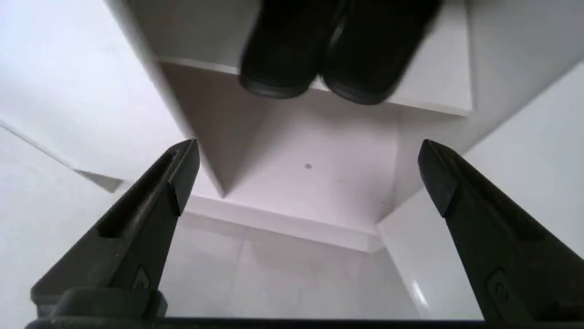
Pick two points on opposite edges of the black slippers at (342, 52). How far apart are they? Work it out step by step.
True size: about 15.3 cm
Edge pixels: (243, 52), (415, 52)
Apparent size = 415 - 243 = 172 px
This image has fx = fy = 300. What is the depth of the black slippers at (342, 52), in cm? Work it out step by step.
Depth = focal length * true size / apparent size = 300 * 15.3 / 172 = 26.7 cm
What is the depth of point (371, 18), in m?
0.26
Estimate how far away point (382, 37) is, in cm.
25.6
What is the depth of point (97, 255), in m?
0.07
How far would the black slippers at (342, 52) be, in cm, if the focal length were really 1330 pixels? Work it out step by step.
Depth = focal length * true size / apparent size = 1330 * 15.3 / 172 = 118.3 cm
